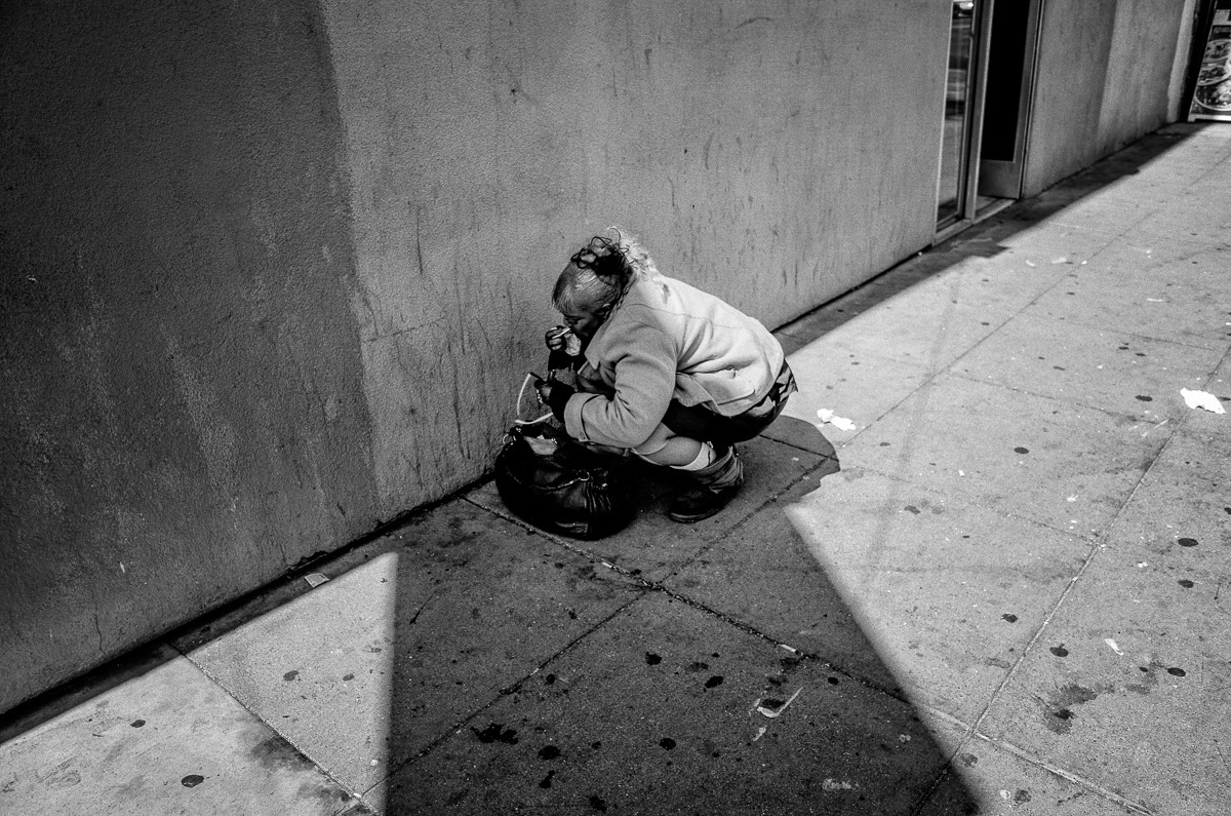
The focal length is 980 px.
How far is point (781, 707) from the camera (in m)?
2.922
